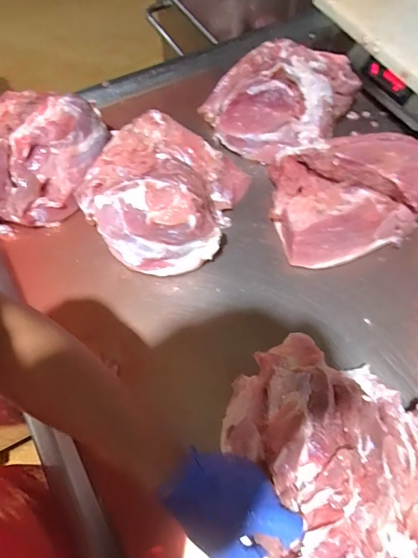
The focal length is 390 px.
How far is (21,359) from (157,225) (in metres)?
0.25

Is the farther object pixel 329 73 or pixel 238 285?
pixel 329 73

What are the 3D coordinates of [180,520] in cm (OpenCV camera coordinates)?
(-2.6, 22.5, 36.4)

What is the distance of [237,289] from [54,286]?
0.28 m

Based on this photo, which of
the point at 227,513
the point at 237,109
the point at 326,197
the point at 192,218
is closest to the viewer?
the point at 227,513

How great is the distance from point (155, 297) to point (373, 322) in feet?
1.07

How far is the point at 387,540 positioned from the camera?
1.240 feet

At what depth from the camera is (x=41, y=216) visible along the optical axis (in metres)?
0.63

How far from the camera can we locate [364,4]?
69.0 centimetres

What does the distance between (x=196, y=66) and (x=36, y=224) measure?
46.8 cm

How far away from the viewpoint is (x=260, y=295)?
1.951ft

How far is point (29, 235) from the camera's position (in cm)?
65.5

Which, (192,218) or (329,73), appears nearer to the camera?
(192,218)

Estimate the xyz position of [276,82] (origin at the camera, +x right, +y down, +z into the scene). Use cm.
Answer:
(11.2, -32.6, 65.0)

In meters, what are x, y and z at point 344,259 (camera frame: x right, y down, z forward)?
(0.211, -0.030, 0.611)

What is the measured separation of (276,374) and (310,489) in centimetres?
11.9

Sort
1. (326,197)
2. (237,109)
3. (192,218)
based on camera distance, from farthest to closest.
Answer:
(237,109)
(326,197)
(192,218)

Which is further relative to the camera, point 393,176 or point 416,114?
point 416,114

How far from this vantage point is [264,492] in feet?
1.22

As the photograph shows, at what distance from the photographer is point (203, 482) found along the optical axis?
0.38 m

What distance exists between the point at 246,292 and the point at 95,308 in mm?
229

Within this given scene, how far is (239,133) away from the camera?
68.1 centimetres

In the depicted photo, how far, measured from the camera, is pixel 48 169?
0.61 metres
